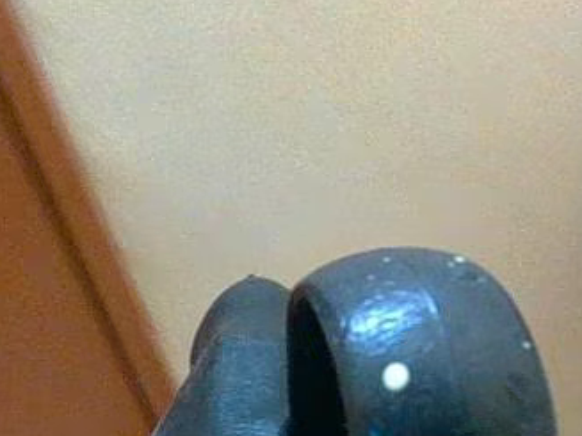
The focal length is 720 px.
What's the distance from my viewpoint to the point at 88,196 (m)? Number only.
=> 0.54
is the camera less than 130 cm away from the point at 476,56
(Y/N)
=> Y.
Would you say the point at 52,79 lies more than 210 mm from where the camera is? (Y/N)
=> Y.
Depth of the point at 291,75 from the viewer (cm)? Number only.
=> 52
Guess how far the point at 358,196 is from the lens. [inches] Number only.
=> 22
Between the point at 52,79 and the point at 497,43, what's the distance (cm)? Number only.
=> 32
